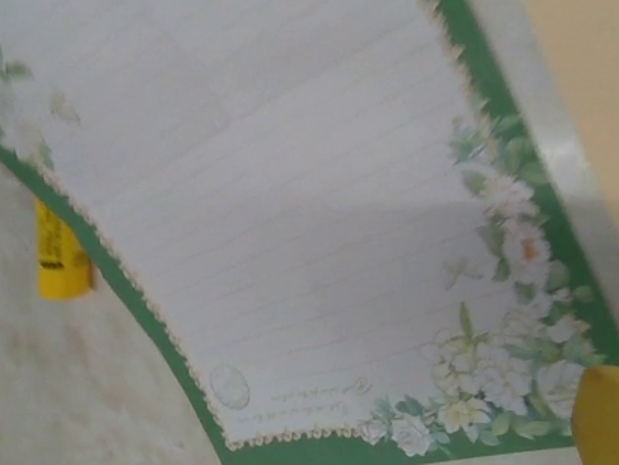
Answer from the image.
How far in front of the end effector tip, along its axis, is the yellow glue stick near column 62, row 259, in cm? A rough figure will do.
18 cm
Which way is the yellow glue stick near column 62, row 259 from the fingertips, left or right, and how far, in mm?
left: 106 mm
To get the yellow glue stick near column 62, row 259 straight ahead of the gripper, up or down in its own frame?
down
